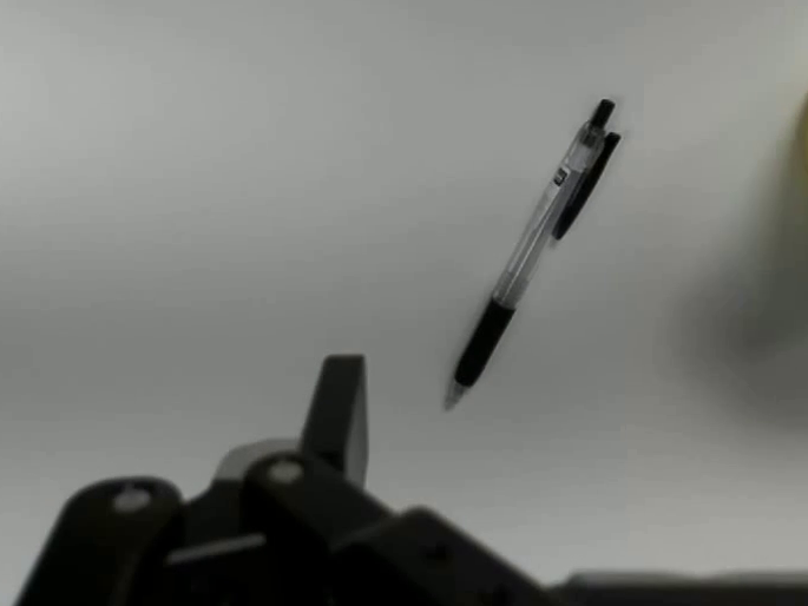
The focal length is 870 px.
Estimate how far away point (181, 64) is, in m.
0.327
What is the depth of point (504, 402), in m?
0.384
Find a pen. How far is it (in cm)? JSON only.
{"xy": [585, 150], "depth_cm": 33.7}
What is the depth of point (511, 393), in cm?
38.2
